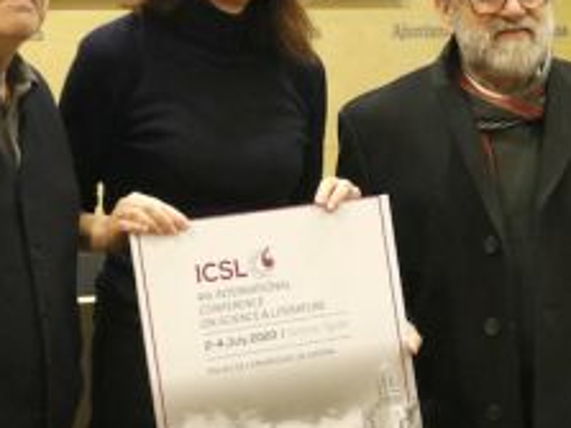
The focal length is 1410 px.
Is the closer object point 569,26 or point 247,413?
point 247,413

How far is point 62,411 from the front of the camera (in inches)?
72.2

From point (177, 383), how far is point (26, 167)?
1.18ft

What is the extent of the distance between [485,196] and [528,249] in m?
0.10

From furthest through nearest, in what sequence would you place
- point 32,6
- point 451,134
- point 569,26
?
1. point 569,26
2. point 451,134
3. point 32,6

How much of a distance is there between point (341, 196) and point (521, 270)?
305 mm

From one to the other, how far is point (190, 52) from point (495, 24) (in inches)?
17.9

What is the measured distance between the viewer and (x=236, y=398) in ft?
6.40

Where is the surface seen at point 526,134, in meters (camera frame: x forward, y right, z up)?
(2.18, 0.37, 0.12)

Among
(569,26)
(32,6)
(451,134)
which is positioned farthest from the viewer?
(569,26)

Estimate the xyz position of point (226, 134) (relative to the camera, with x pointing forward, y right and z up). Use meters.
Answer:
(2.07, -0.09, 0.11)

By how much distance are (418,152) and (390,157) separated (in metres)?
0.05

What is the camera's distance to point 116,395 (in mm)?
2064

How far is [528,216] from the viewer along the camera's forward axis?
2128 millimetres

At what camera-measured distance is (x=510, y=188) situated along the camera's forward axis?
84.5 inches

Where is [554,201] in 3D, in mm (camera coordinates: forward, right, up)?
(2129, 400, 18)

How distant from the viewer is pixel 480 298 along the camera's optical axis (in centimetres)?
211

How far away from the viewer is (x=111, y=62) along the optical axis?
2055 mm

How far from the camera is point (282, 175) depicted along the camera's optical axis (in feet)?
6.91

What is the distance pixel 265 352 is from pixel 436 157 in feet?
1.37

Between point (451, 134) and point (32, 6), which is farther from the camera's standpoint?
point (451, 134)

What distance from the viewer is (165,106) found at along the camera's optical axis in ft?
6.72

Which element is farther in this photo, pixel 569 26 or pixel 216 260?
pixel 569 26
